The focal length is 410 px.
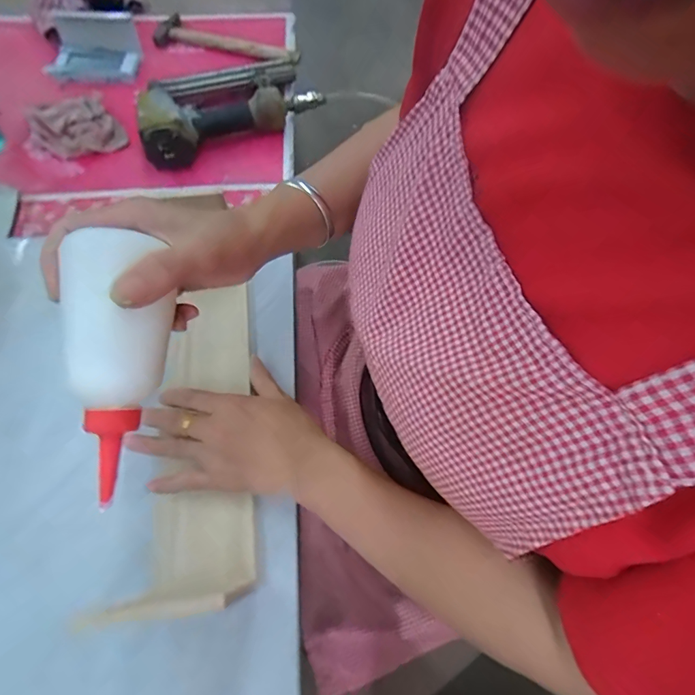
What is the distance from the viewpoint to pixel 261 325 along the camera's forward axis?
44.7cm

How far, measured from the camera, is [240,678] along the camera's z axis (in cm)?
32.0

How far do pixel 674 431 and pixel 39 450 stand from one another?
48.5 cm

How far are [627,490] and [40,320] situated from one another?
1.786 ft

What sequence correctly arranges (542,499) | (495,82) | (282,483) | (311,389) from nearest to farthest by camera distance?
1. (542,499)
2. (495,82)
3. (282,483)
4. (311,389)

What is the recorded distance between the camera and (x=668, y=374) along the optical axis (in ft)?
0.422

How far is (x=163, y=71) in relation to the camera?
2.190ft

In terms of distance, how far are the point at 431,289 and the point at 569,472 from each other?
0.362 feet

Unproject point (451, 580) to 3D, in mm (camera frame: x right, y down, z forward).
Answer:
(65, 147, 258)

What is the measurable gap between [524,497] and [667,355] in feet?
0.271

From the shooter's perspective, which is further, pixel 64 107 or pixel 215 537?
pixel 64 107

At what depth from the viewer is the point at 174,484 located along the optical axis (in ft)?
1.151

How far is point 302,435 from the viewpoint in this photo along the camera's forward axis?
360mm

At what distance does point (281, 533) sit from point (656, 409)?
1.035 feet

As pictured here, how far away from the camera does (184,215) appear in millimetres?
268

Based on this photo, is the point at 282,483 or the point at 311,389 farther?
the point at 311,389

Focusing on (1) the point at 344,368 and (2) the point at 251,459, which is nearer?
(2) the point at 251,459

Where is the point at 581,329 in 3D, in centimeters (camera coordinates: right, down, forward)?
(8.6, -0.7, 15.1)

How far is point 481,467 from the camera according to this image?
0.193 metres

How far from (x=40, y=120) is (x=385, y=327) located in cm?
63.7

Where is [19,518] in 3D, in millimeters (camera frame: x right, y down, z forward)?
(-295, 154, 371)

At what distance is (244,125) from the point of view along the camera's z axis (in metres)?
0.577

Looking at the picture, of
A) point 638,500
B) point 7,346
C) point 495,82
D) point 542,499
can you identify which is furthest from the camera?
point 7,346
